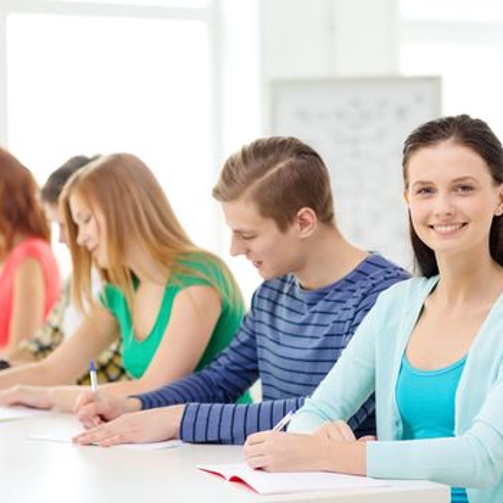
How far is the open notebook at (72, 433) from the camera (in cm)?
243.2
